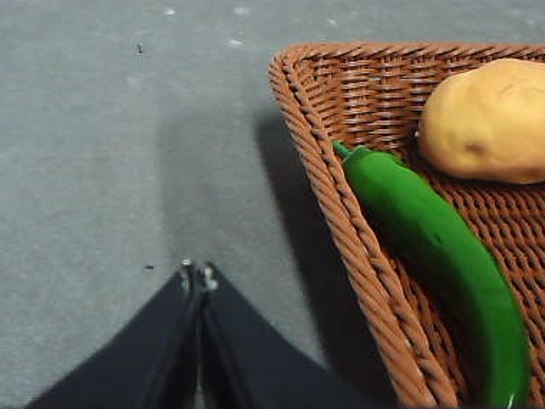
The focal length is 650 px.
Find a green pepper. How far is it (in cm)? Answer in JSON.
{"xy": [439, 259], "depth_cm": 26.5}
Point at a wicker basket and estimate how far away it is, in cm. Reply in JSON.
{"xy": [375, 283], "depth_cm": 21.1}
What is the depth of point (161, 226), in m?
0.326
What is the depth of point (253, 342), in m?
0.095
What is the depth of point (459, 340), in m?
0.257
